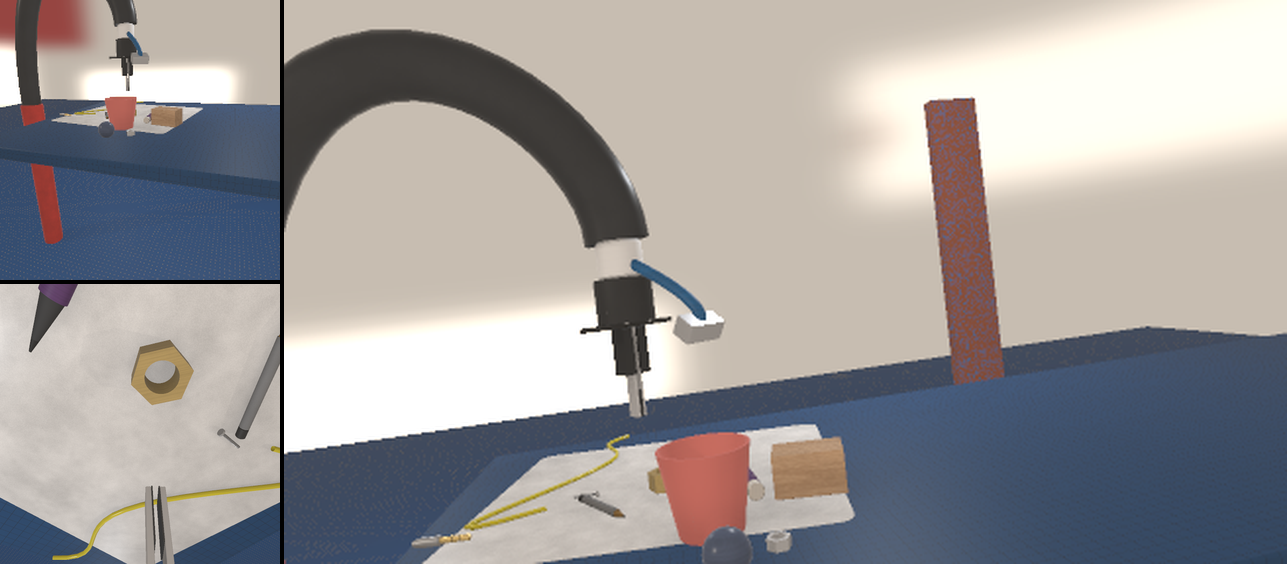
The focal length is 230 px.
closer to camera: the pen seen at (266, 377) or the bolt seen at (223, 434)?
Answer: The pen
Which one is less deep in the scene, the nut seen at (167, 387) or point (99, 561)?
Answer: The nut seen at (167, 387)
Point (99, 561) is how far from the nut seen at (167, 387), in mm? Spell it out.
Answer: Two hundred eighty millimetres
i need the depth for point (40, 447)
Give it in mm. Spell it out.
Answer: Two hundred fifteen millimetres
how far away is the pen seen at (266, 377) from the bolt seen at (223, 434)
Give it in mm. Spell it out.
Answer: Fifty-seven millimetres
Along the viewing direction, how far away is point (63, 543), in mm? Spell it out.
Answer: Three hundred millimetres
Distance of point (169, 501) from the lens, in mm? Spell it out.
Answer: Two hundred fifty-nine millimetres
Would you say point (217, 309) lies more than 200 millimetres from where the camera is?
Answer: No
